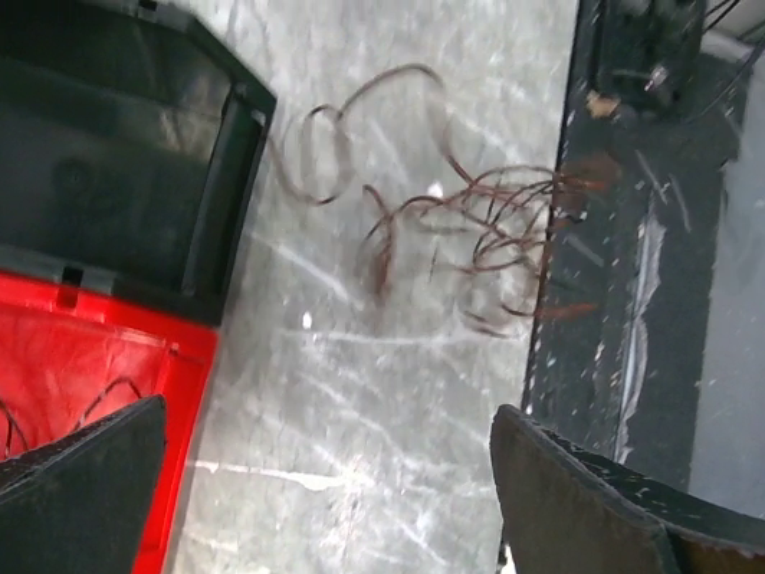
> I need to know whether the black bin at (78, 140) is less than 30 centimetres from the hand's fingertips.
yes
